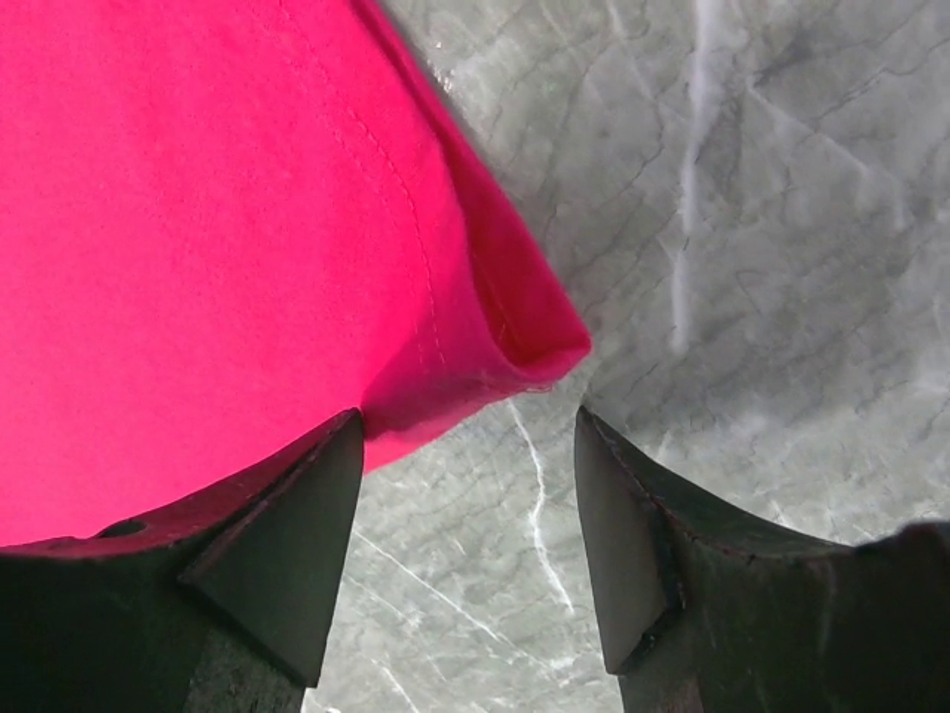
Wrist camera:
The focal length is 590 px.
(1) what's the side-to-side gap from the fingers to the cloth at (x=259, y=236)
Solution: About 0.051 metres to the left.
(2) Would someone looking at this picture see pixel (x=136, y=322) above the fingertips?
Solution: Yes.
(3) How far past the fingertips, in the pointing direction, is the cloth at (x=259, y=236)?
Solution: The cloth at (x=259, y=236): 0.031 metres.
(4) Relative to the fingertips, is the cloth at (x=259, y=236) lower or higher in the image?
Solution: The cloth at (x=259, y=236) is higher in the image.
